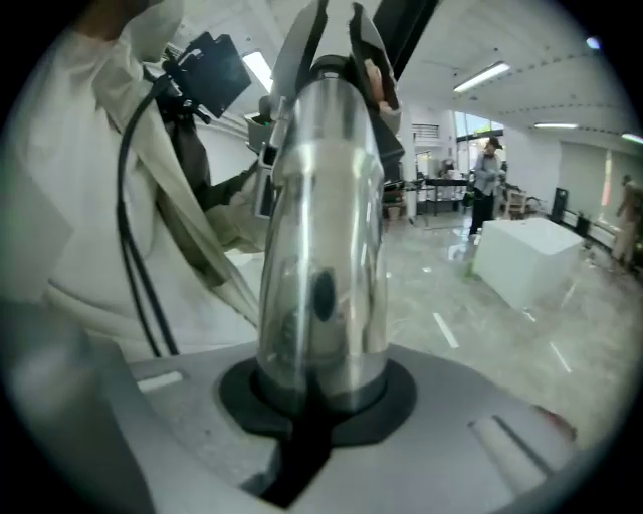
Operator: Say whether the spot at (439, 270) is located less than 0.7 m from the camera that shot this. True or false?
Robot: false
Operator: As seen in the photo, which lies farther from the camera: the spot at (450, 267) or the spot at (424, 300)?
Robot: the spot at (450, 267)
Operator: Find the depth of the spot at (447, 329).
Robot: 0.84 m
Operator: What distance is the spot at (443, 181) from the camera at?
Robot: 2.53 m
